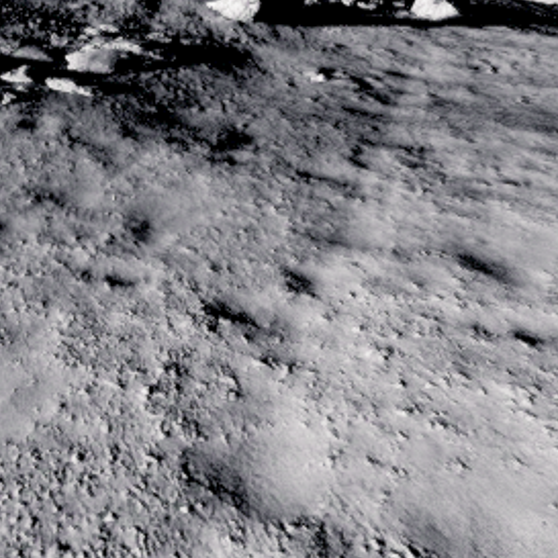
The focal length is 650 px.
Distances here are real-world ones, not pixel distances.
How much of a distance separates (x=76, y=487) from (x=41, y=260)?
3643 millimetres

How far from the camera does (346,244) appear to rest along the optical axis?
815 centimetres

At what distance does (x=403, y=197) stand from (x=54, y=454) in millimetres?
6204

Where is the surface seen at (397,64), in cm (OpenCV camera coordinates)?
(312, -591, 1812)

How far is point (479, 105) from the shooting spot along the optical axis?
14.1m

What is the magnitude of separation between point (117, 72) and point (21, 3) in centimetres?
766

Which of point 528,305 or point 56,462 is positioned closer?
point 56,462

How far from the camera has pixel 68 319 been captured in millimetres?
6489

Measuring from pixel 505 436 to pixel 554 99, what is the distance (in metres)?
11.2

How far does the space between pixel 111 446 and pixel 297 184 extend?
576cm

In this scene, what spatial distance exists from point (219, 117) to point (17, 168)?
14.8ft

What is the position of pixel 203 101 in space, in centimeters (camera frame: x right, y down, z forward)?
(-169, -390, 1389)

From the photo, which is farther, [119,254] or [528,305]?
[119,254]

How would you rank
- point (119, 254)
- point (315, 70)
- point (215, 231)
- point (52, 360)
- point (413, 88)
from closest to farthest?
point (52, 360) < point (119, 254) < point (215, 231) < point (413, 88) < point (315, 70)

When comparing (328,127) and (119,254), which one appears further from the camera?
(328,127)

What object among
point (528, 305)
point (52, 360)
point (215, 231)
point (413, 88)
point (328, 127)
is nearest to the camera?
point (52, 360)

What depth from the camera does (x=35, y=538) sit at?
14.0 feet

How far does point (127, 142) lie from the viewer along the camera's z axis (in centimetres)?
1129

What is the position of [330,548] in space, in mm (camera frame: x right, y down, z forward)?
(275, 1639, 4282)

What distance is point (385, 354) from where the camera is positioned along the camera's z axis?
607 centimetres

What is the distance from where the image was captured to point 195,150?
11144 millimetres

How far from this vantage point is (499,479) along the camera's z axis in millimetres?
4736

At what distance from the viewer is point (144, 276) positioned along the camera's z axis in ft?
23.9
